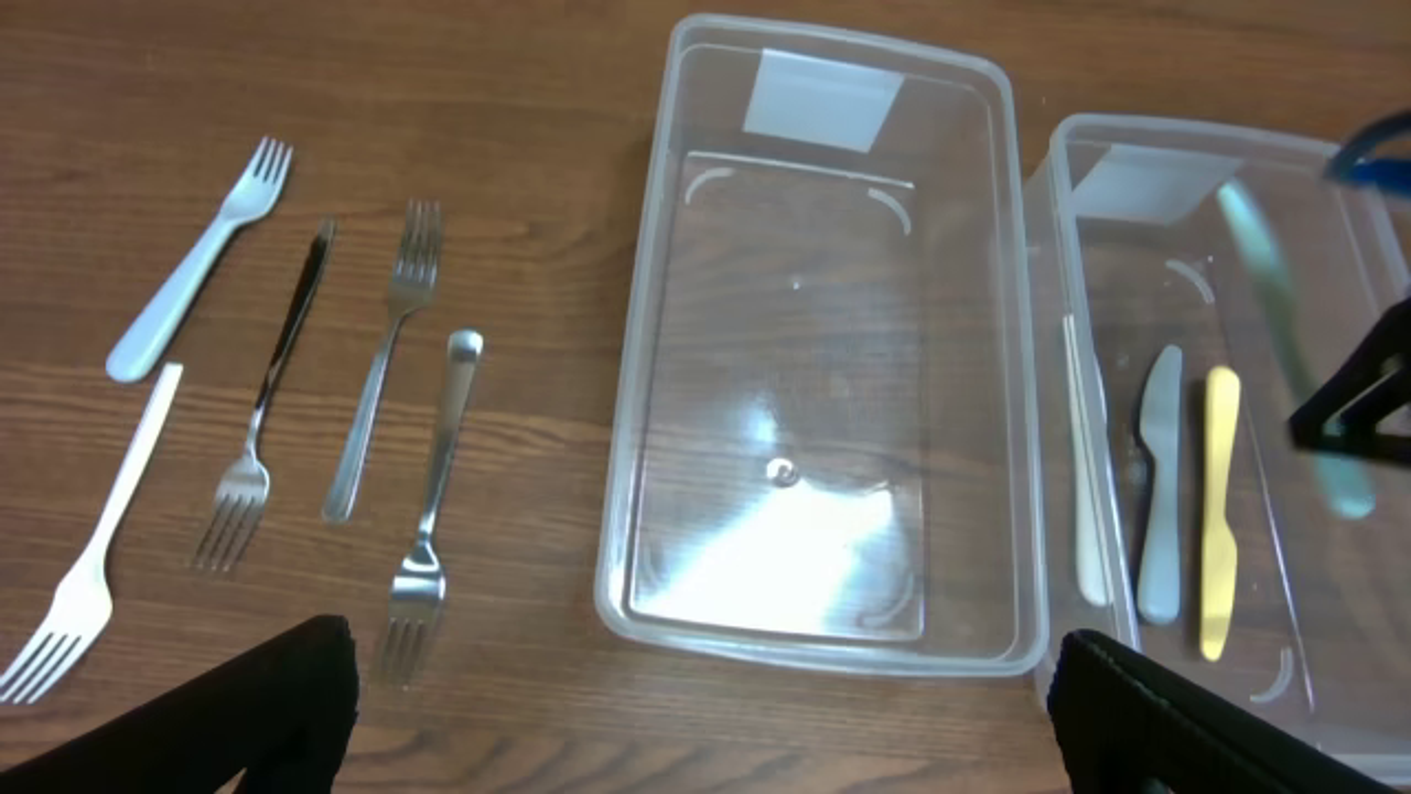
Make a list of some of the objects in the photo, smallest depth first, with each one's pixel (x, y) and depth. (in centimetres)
1. metal fork: [80, 609], 33.4 cm
2. metal fork: [417, 596], 35.5 cm
3. metal fork: [243, 488], 36.3 cm
4. white plastic knife: [1088, 550], 39.8 cm
5. clear plastic bin: [825, 431], 41.1 cm
6. metal fork: [413, 281], 41.2 cm
7. metal fork: [256, 190], 41.6 cm
8. yellow knife: [1222, 387], 43.3 cm
9. clear plastic bin: [1134, 250], 47.6 cm

